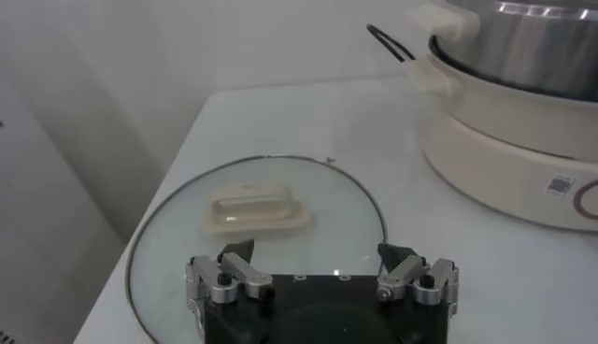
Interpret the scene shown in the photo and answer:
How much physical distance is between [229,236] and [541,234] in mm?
341

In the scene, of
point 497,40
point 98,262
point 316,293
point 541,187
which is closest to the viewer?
point 316,293

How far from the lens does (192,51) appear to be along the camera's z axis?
0.62 meters

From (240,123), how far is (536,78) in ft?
1.40

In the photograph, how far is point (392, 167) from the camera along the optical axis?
1.423ft

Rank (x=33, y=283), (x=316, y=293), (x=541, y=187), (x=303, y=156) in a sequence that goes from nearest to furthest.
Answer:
1. (x=316, y=293)
2. (x=541, y=187)
3. (x=303, y=156)
4. (x=33, y=283)

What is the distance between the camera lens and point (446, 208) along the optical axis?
36.8cm

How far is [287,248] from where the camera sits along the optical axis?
13.18 inches

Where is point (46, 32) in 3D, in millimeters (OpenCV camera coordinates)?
(-488, -270, 585)

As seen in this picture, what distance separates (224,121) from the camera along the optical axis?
0.57m

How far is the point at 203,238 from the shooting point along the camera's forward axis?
13.84 inches

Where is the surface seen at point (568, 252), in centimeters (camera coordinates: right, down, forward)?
(27.1, 8.0, 30.8)

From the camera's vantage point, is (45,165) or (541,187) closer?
(541,187)

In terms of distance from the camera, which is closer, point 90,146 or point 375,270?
point 375,270

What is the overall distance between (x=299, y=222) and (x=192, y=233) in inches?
5.13

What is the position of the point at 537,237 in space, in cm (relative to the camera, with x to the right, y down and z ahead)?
(25.3, 6.9, 32.5)

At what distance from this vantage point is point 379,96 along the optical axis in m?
0.60

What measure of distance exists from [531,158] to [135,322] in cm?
41.0

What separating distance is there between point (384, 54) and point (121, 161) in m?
0.68

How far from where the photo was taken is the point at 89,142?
2.428 ft

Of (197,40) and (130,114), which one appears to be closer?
(197,40)

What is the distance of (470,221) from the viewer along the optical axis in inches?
13.79

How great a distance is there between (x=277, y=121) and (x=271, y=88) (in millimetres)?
139
